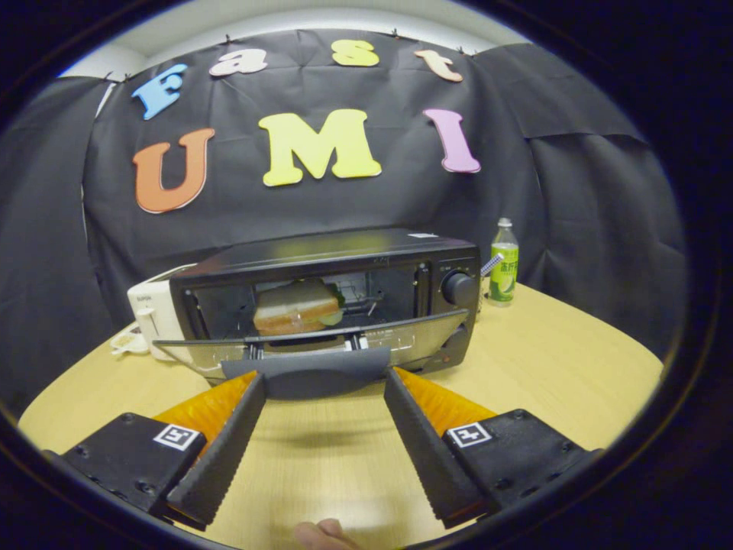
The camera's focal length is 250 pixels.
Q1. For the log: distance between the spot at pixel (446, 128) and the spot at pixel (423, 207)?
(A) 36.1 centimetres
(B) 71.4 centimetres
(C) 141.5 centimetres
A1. (A) 36.1 centimetres

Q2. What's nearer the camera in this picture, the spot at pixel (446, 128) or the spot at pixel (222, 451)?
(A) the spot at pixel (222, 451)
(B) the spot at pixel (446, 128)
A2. (A) the spot at pixel (222, 451)

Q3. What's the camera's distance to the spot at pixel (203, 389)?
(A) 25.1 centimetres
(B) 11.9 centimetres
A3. (A) 25.1 centimetres

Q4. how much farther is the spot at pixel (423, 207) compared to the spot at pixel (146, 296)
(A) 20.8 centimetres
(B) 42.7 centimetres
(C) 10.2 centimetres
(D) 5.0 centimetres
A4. (B) 42.7 centimetres

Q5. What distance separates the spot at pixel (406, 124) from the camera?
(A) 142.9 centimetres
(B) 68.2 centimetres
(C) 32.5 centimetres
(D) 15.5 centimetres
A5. (B) 68.2 centimetres

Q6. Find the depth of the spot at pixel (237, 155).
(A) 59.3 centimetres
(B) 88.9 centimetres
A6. (A) 59.3 centimetres

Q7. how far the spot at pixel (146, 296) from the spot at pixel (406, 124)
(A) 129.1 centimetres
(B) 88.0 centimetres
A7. (B) 88.0 centimetres

